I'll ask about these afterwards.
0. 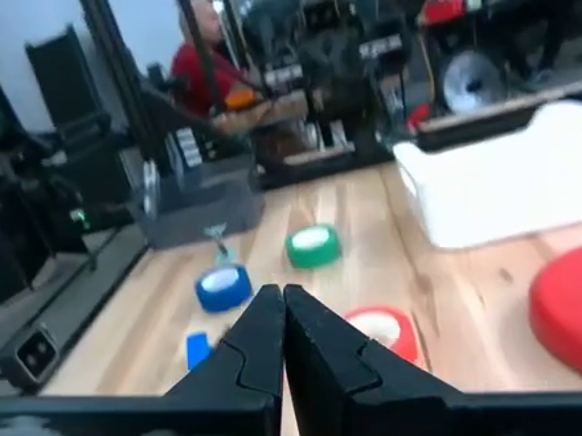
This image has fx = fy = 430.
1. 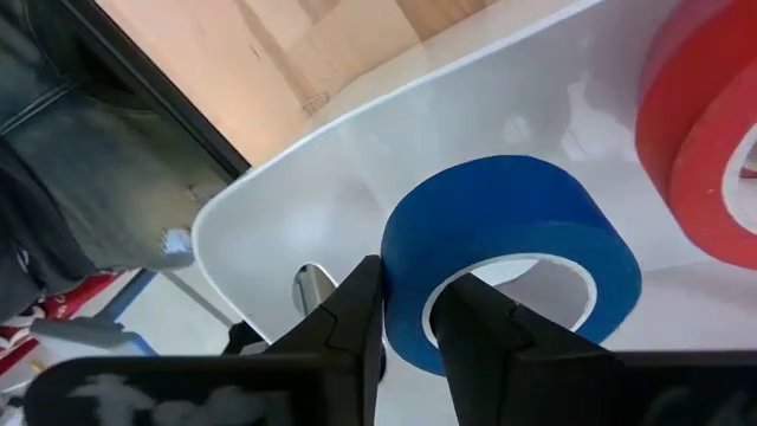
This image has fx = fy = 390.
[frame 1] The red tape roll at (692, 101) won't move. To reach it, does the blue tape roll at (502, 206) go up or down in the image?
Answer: up
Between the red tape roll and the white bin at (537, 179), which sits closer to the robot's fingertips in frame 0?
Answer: red tape roll
